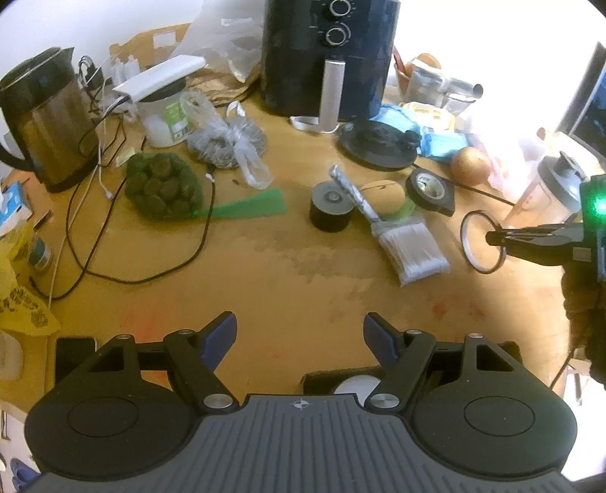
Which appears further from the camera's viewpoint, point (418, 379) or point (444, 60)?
point (444, 60)

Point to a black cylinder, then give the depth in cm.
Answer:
[331, 207], 32.5 cm

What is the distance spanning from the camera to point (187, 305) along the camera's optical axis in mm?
280

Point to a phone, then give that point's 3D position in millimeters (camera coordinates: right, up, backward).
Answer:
(74, 357), at (-250, -123, -214)

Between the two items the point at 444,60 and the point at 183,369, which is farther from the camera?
the point at 444,60

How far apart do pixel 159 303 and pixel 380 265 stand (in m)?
0.260

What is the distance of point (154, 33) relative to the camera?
1.748 ft

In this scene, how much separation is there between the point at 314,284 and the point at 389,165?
234mm

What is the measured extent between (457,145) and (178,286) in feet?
1.664

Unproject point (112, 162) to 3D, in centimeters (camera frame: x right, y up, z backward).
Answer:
(-33.7, 15.0, -40.3)

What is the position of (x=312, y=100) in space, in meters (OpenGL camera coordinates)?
(0.022, 0.258, -0.450)

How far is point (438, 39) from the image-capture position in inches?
20.85

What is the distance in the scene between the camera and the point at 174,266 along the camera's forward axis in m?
0.305

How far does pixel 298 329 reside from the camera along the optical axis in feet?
0.906

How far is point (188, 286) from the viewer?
0.293m

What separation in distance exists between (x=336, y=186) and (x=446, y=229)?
175mm

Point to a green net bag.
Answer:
[161,186]

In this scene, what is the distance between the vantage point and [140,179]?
32.5 cm

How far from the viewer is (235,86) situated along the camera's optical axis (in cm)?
52.2

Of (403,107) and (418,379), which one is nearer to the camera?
(418,379)
